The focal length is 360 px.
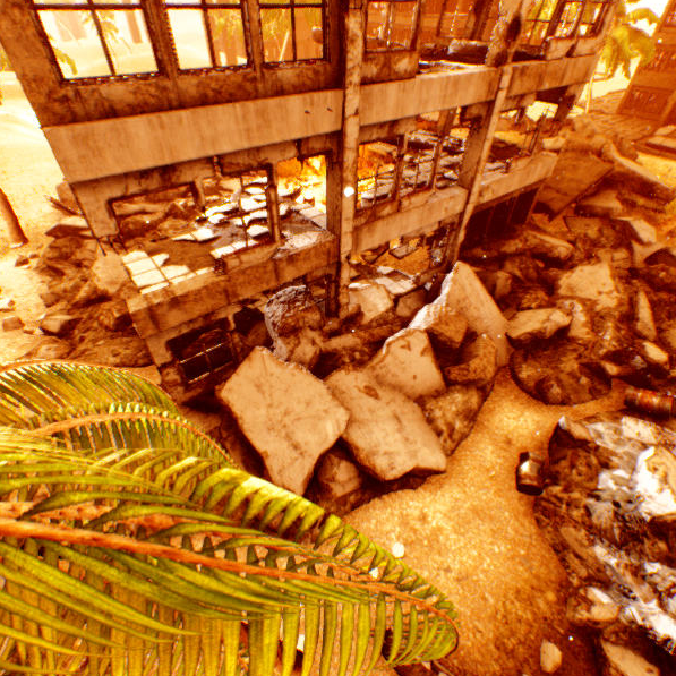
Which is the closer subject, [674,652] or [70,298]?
[674,652]

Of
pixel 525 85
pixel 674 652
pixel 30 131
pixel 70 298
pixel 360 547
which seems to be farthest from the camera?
pixel 30 131

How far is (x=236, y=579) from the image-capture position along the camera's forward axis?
77 centimetres

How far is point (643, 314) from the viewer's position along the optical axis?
10949 millimetres

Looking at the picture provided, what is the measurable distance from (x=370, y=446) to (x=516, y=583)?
3758 millimetres

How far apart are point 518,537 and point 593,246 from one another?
12.0 metres

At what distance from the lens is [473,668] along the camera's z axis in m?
6.33

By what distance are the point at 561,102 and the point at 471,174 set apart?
19.0 ft

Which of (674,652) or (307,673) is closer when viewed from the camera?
(307,673)

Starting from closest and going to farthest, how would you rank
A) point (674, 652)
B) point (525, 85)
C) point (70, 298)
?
point (674, 652) → point (525, 85) → point (70, 298)

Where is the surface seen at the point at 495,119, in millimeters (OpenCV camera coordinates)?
(4247, -5915, 9736)

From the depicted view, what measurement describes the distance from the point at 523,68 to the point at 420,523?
11508 millimetres

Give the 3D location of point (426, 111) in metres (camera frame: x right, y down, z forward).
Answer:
(2.00, -5.16, 8.17)

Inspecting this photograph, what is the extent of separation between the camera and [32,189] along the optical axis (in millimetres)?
21487

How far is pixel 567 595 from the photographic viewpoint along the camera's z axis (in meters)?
7.26

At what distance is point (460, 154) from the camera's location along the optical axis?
13.8 meters

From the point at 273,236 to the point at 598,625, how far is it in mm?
9723

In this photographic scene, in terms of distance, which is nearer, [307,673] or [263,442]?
[307,673]

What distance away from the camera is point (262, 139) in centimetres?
622

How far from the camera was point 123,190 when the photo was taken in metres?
5.45

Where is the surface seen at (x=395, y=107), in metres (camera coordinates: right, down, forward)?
(1.22, -4.89, 7.58)

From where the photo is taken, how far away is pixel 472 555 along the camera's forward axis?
7455mm

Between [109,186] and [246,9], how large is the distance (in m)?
3.29
